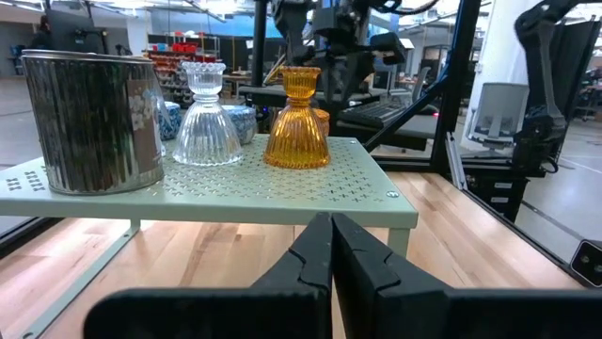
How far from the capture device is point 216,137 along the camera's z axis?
0.967 ft

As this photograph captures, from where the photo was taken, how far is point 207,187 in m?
0.242

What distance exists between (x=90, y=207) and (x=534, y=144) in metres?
0.914

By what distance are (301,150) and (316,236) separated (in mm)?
219

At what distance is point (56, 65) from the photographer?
18.8cm

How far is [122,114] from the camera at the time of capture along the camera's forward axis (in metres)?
0.212

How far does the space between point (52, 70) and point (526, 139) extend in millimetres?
934

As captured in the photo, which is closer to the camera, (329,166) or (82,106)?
(82,106)

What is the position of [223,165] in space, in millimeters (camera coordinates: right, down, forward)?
(-77, -7, 294)

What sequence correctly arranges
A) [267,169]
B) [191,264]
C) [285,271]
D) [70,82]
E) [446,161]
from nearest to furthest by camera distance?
1. [285,271]
2. [70,82]
3. [267,169]
4. [191,264]
5. [446,161]

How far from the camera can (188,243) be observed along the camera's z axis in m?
0.428

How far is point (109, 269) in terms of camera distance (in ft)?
1.210

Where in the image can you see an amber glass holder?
[296,119]

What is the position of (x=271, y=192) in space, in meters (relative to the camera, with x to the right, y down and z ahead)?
(-0.025, 0.015, 0.237)

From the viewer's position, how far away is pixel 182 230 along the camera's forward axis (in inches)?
18.07

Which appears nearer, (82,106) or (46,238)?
(82,106)

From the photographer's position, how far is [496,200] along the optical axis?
32.43 inches

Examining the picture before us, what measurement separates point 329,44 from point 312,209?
364 millimetres
